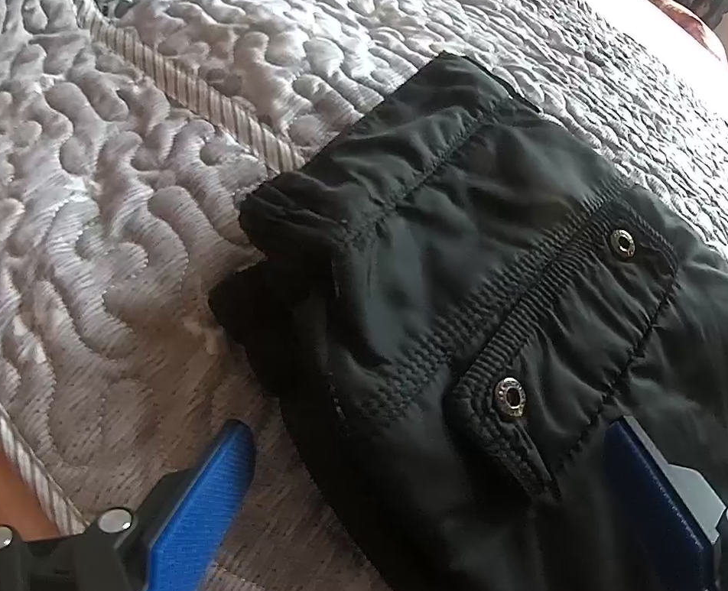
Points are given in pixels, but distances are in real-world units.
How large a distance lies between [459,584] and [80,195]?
19.0 cm

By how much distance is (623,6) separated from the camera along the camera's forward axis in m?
0.696

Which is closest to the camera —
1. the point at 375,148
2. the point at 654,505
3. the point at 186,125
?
the point at 654,505

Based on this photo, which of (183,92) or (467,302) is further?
(183,92)

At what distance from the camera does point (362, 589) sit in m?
0.122

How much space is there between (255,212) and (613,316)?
12.3 cm

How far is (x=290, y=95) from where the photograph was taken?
0.208 m

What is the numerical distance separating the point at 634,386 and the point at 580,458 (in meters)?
0.034

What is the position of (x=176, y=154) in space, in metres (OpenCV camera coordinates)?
(-0.082, -0.059, 0.183)

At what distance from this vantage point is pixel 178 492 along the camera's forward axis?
85 mm

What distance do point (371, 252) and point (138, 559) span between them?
0.095 meters

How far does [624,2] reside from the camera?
2.425 feet

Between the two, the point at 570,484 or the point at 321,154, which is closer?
the point at 570,484

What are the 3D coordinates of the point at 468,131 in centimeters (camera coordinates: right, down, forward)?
(3.9, -6.4, 17.1)

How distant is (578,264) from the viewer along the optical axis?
0.153 m

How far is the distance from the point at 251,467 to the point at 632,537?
0.116 metres

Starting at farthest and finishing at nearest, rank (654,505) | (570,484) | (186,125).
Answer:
(186,125)
(570,484)
(654,505)

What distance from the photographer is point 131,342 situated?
14.1 cm

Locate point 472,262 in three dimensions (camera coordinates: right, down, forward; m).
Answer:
(0.034, -0.010, 0.147)

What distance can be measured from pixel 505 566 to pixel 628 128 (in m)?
0.339

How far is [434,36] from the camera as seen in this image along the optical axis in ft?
0.903

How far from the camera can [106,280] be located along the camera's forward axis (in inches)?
5.79

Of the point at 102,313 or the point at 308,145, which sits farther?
the point at 308,145
